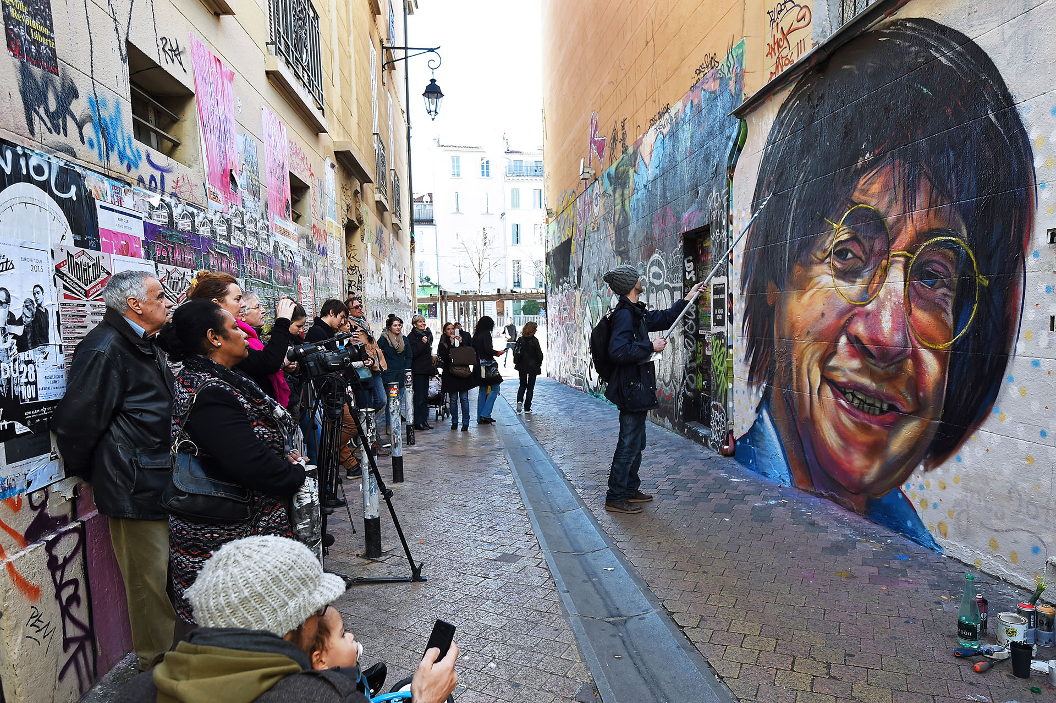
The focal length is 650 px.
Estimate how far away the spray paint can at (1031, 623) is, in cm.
294.5
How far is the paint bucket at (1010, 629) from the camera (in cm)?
287.5
